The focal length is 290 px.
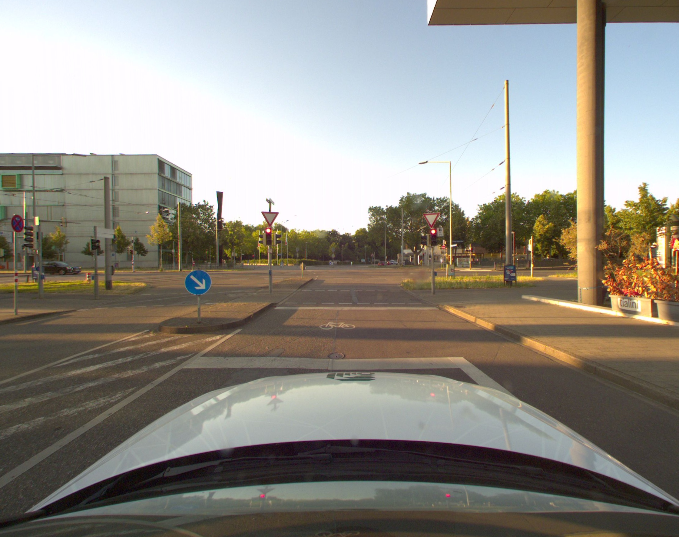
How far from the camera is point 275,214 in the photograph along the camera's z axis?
562 inches

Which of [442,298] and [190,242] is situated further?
[190,242]

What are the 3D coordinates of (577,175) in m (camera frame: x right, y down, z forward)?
(7.76, -2.99, 9.29)

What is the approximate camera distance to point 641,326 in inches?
238

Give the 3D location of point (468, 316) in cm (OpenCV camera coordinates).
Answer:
(358, 131, 811)

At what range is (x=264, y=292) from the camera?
14.9 metres

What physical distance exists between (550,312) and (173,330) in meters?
9.53

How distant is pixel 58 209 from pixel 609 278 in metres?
96.5

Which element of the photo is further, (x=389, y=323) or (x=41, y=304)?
(x=41, y=304)

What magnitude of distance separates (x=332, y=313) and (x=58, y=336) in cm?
661

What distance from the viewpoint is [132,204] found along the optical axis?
69.6 metres

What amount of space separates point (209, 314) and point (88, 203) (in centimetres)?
8460

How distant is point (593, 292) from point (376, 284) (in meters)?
12.1

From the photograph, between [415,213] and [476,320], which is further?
[415,213]

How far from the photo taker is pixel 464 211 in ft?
190

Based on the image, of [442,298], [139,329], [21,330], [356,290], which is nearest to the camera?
[139,329]

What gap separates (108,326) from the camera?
7892 mm

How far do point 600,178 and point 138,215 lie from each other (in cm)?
8253

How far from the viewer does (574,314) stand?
763 cm

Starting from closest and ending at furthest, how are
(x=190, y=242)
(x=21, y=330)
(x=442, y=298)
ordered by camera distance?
1. (x=21, y=330)
2. (x=442, y=298)
3. (x=190, y=242)

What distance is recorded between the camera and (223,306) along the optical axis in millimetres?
9634

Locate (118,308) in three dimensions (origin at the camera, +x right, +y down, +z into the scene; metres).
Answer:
(-8.46, 1.50, 11.53)

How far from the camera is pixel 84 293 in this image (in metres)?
16.4
